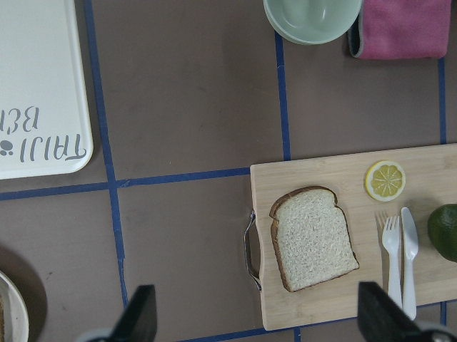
In this wrist-camera shot, is the cutting board near <430, 165> to the right or the left of the bread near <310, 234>? Answer: right
Would a 15 cm advance along the gripper axis leave the fingertips short of the level of the cutting board near <430, 165>? Answer: yes
vertically in the picture, does the bread go down or up to reach the cutting board near <430, 165>? Answer: up
